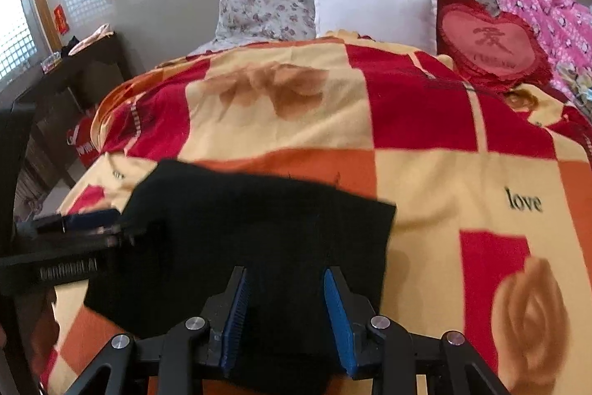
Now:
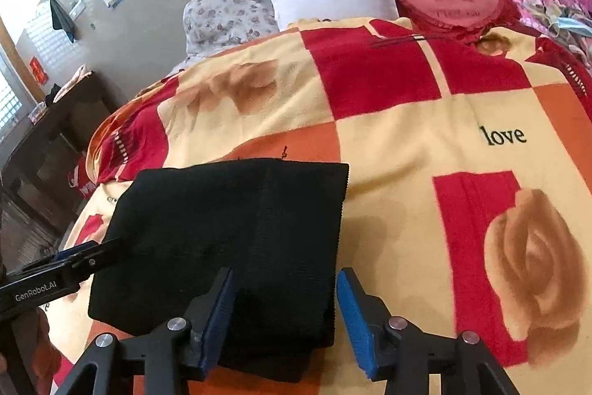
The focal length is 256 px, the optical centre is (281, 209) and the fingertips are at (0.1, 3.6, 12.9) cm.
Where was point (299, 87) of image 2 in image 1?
[345, 106]
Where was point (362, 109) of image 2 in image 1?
[403, 145]
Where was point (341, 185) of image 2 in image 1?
[387, 226]
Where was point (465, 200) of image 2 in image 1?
[483, 257]
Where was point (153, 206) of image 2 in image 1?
[178, 204]
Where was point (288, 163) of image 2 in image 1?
[340, 192]
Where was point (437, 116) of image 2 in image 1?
[470, 169]
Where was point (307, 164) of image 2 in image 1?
[359, 198]
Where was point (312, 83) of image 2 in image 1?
[360, 106]
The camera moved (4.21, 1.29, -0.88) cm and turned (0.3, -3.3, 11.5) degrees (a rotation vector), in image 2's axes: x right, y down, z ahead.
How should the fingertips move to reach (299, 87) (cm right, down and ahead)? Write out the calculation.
In image 1: (345, 106)
Lens distortion: small
With the camera's turn undone = (345, 106) rotated by (-0.3, 3.3, -11.5) degrees = (339, 94)
Disparity in x = 339 - 299 = 40 px
Pixels from centre = 339 - 281 = 58 px
Depth = (focal length · move right - pixels from centre · move ahead) / disparity = (256 · 4.21 - 58 · (-0.88)) / 40 = (1077.76 - (-51.04)) / 40 = 1128.8 / 40 = 28.2 cm
Right of the camera ≈ 2.1 cm
Down from the camera ≈ -14.7 cm
From the fingertips = (right, down, depth) - fingertips = (2.1, -14.7, 28.2) - (0.1, 3.6, 12.9) = (2.0, -18.3, 15.3) cm
Would closing now pinch that exact spot? no
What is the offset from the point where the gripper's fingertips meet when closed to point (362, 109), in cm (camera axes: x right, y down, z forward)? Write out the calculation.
In image 1: (403, 145)
Lens distortion: too large to triangulate
Estimated depth ≈ 25.1 cm
Right of the camera ≈ 8.6 cm
Down from the camera ≈ -10.7 cm
From the fingertips = (right, down, depth) - fingertips = (8.6, -10.7, 25.1) - (0.1, 3.6, 12.9) = (8.5, -14.3, 12.2) cm
Would closing now pinch that exact spot? no
